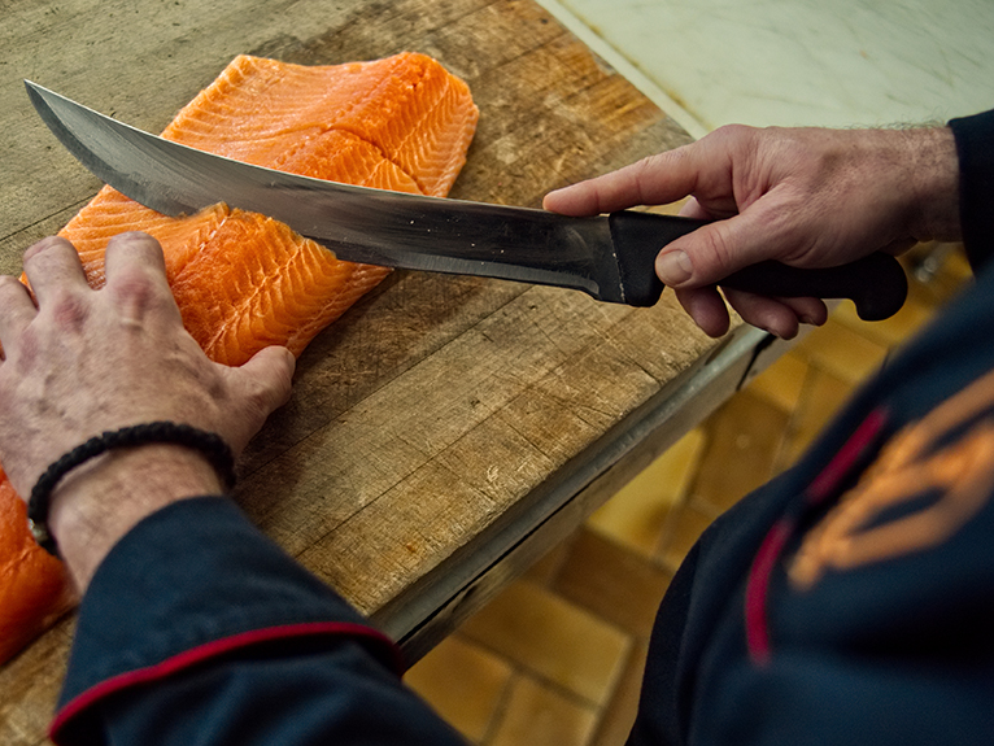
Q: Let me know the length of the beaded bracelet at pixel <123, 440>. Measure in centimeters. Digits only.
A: 7.3
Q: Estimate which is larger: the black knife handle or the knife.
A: knife
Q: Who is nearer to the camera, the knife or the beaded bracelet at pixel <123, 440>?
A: beaded bracelet
